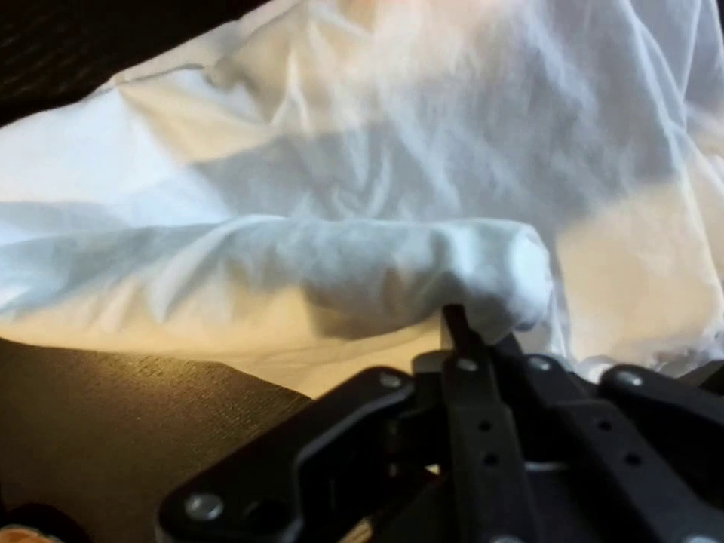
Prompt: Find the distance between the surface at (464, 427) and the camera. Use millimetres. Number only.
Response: 97

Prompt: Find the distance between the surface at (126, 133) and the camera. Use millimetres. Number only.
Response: 241

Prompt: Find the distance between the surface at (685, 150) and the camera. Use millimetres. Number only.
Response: 267

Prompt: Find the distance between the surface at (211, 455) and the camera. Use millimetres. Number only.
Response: 306

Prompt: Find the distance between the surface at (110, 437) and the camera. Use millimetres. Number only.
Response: 298

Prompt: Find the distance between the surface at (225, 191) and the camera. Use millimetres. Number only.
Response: 255

